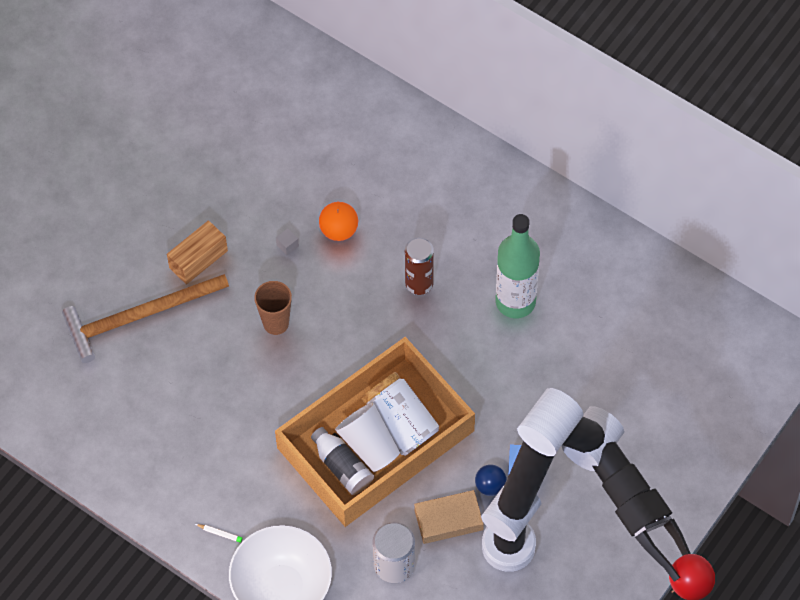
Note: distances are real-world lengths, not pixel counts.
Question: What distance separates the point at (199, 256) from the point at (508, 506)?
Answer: roughly 2.7 feet

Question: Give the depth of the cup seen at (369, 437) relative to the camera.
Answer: roughly 14.8 feet

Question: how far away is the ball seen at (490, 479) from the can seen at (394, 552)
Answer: roughly 0.8 feet

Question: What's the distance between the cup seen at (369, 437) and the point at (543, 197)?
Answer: roughly 2.2 feet

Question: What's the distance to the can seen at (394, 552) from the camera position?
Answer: roughly 14.5 feet

